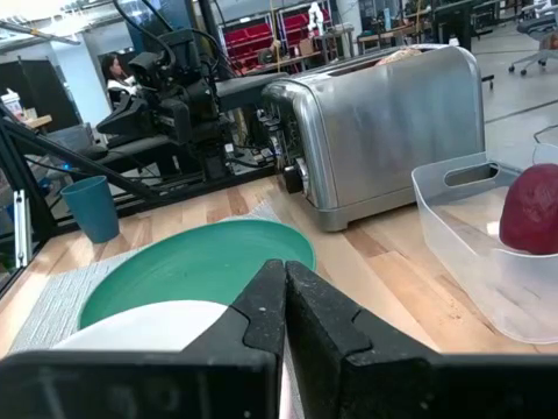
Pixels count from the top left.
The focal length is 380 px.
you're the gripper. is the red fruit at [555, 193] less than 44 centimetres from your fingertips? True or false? True.
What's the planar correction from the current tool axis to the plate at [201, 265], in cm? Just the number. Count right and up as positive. -7.4, -18.0
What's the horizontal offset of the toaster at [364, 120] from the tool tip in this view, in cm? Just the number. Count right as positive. +12.5
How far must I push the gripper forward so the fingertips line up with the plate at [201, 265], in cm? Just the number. 33.5
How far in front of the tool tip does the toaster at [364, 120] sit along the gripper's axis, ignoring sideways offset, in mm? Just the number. 367
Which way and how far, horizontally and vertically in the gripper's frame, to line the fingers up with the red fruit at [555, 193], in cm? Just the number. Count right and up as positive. +24.8, -4.1
